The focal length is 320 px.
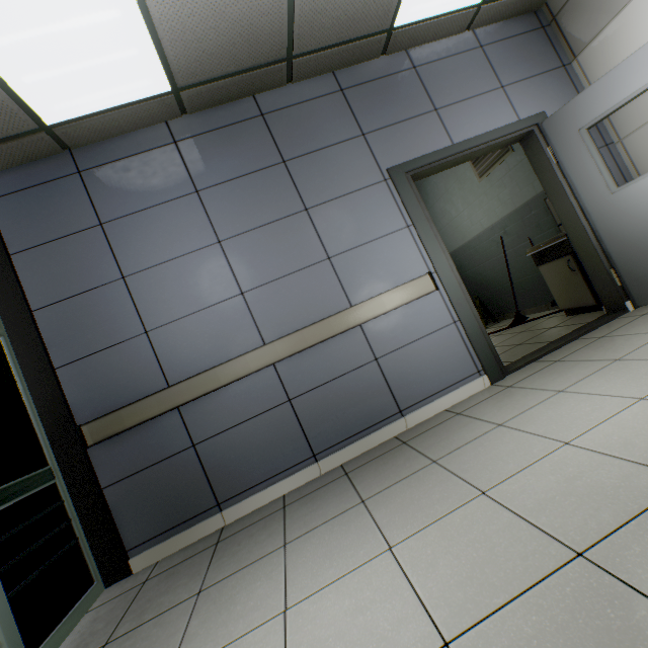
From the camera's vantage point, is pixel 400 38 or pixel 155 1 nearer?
pixel 155 1

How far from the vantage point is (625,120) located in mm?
3271

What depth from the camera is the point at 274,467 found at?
2.59m

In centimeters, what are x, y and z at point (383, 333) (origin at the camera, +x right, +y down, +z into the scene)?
(52, 8, 285)

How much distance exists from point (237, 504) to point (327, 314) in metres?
1.66

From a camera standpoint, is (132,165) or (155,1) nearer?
(155,1)

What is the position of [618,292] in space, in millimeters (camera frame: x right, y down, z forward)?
(2903, -315, 3197)

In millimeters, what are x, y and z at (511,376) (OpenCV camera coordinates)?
(1667, 463, 2875)

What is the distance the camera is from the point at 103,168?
107 inches

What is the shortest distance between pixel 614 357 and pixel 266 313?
261 cm

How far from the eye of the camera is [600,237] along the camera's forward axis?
3.13 meters

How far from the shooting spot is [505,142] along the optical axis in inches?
131

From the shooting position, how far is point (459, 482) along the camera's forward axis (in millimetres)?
1676

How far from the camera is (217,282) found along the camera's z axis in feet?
8.92

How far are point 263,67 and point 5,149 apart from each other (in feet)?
6.94

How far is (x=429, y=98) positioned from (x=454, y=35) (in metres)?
0.81

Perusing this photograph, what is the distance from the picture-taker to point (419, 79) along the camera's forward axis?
3.23m

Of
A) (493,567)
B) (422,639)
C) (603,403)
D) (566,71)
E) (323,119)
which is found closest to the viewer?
(422,639)

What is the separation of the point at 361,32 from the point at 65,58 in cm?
230

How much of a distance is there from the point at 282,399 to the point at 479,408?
1543mm

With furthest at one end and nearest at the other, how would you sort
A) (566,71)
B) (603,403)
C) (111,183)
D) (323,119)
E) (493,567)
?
(566,71) → (323,119) → (111,183) → (603,403) → (493,567)

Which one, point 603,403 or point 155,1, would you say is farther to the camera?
point 155,1

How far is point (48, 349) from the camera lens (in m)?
2.49
